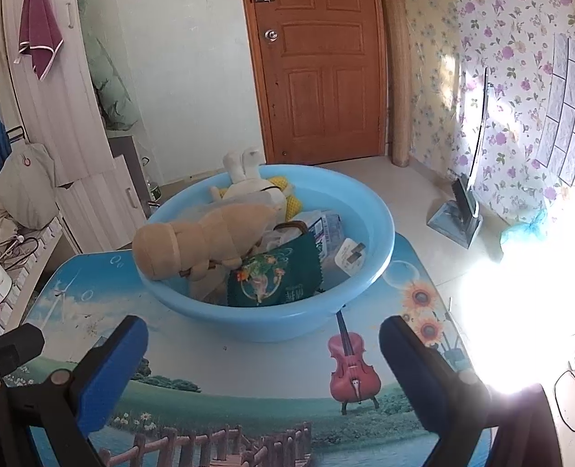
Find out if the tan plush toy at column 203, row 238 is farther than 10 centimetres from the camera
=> Yes.
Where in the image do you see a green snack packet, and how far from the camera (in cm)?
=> column 274, row 277, 21 centimetres
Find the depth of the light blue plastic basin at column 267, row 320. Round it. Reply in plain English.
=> Approximately 17 centimetres.
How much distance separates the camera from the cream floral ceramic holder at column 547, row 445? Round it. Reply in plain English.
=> I can't see the cream floral ceramic holder here.
